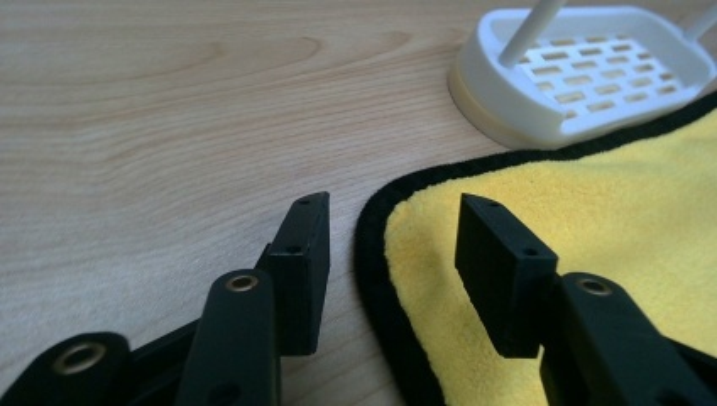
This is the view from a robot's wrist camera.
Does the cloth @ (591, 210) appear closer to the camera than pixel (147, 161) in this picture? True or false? False
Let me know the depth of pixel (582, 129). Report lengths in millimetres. About 158 millimetres
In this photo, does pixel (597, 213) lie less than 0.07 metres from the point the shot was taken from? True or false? False
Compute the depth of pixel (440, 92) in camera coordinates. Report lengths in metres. About 0.17 metres
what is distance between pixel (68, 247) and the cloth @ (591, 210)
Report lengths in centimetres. About 18 centimetres
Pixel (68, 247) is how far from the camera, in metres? About 0.09 metres
